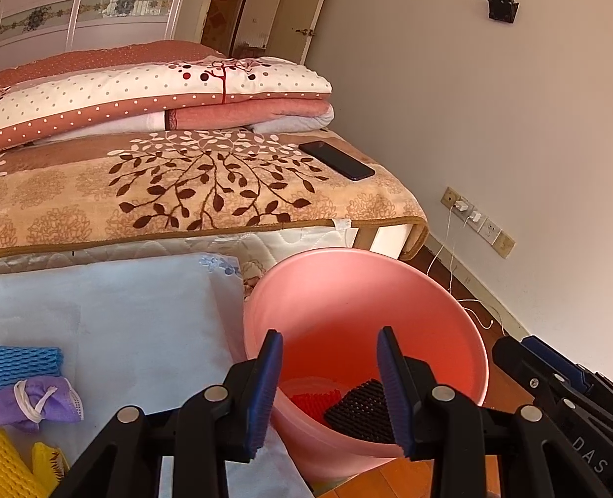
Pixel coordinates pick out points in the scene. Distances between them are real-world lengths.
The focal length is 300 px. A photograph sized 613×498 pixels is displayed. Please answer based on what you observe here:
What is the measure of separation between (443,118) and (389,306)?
128.0cm

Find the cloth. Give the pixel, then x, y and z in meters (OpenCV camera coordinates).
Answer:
(141, 328), at (-0.142, 0.066, 0.226)

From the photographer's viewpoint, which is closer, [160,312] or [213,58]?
[160,312]

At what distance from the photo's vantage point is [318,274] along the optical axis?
318mm

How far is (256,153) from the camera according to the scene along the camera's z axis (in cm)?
52.3

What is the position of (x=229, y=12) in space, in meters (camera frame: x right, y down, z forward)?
(-0.891, -2.584, 2.490)

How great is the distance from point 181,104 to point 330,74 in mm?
1886

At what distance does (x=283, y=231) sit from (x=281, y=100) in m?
0.311

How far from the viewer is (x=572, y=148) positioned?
749mm

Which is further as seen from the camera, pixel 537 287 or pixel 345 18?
pixel 345 18

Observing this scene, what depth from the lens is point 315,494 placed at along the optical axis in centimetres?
29.4

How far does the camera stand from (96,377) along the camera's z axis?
17.9cm

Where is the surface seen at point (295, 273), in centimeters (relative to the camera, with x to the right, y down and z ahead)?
(-1.0, 2.4, 29.7)

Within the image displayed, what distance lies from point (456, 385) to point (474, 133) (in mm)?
1248

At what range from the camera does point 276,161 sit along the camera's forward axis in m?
0.517

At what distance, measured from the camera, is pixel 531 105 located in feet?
2.809

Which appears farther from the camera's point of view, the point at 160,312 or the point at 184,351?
the point at 160,312

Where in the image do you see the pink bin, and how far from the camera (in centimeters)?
(427, 299), 31.2 centimeters

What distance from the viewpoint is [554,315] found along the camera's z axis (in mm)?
873
